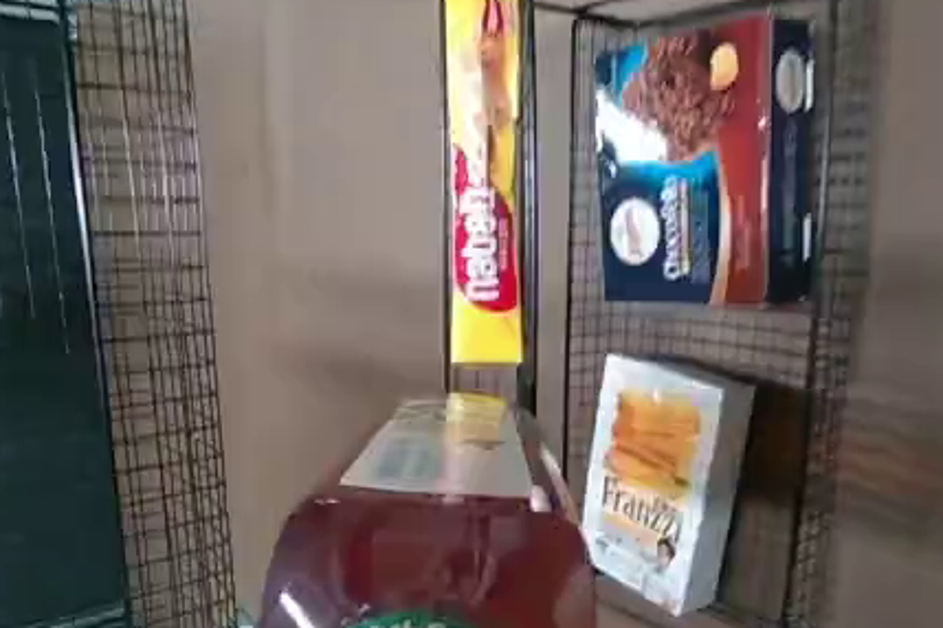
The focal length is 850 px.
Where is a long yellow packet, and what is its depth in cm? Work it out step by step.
Location: (484, 183)
Edges: (448, 154), (517, 153)
Size in pixels = sqrt((517 - 448)**2 + (154 - 153)**2) = 69 px
Actual size ~ 3.3 cm
Distance = focal length * actual size / size in pixels = 850 * 3.3 / 69 = 40.7 cm
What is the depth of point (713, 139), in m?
0.472
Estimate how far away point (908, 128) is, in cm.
45.3
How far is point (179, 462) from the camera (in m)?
1.403
